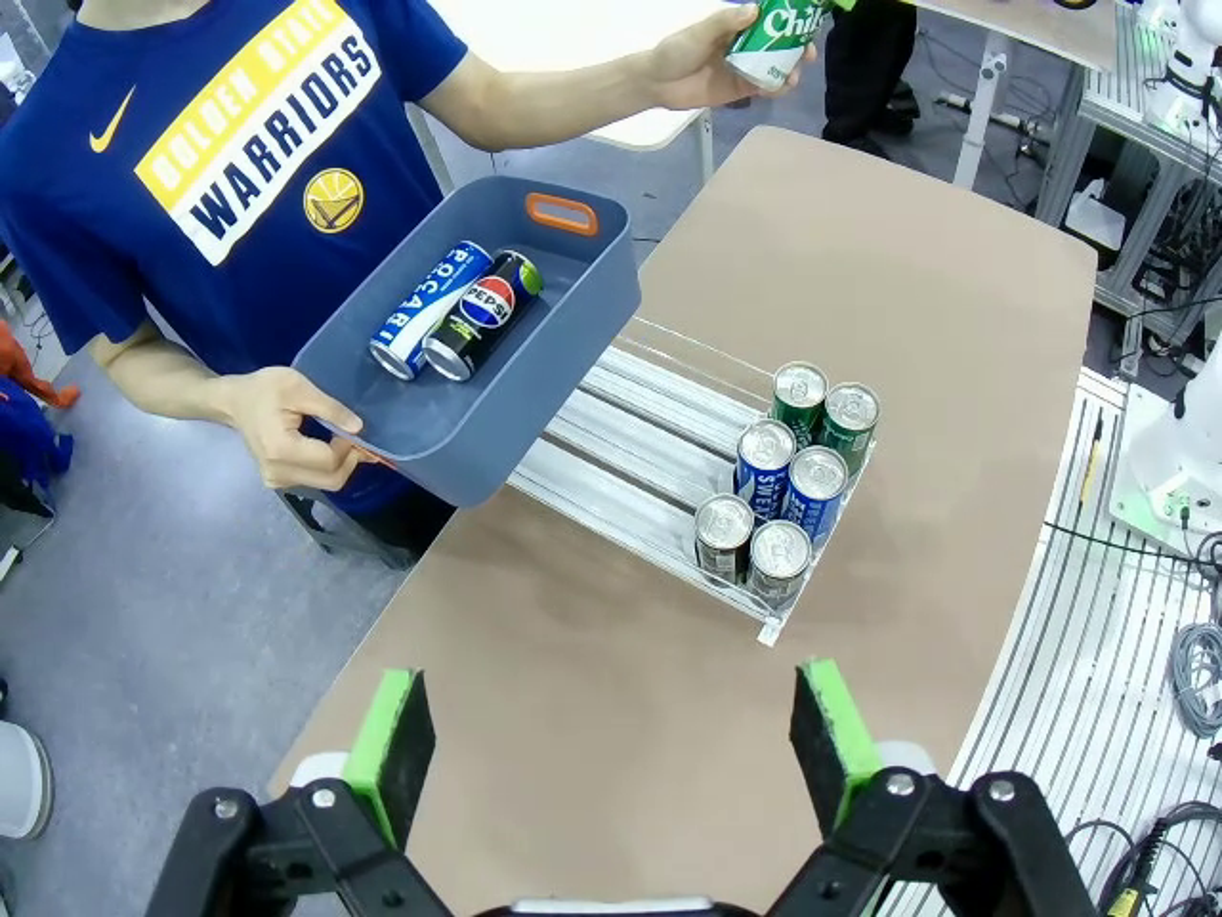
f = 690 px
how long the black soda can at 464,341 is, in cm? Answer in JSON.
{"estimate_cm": 12.4}
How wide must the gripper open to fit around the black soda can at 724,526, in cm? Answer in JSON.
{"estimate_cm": 4.6}
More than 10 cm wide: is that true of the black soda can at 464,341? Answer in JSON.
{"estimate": false}
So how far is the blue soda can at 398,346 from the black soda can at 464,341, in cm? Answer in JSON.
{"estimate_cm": 5.9}
